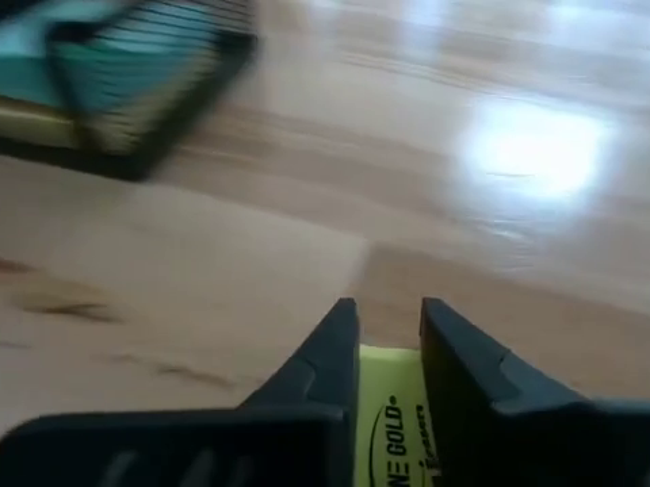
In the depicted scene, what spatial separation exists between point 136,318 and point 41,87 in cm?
9.2

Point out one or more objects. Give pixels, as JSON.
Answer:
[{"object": "tiny yellow block", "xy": [386, 415]}]

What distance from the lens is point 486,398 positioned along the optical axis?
60 millimetres

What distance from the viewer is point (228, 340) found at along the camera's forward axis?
104mm

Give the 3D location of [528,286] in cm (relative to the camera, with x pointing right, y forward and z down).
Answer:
(5.3, 11.1, 1.1)

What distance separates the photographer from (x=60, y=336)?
0.106 m

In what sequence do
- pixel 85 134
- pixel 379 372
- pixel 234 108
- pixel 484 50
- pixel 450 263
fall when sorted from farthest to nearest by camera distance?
1. pixel 484 50
2. pixel 234 108
3. pixel 85 134
4. pixel 450 263
5. pixel 379 372

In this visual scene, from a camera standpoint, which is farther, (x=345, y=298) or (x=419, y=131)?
(x=419, y=131)

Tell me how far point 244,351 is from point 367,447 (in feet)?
0.118

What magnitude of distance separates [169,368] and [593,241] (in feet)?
0.384

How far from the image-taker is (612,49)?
7.82 inches

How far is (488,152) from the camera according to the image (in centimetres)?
14.9

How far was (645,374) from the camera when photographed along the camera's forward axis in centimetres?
9.5

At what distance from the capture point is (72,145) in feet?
0.504

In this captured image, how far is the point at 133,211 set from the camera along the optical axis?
133 mm

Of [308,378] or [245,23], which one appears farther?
[245,23]

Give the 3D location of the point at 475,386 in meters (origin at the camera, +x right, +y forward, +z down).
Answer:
(0.022, 0.064, 0.021)

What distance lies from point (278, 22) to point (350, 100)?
0.265ft
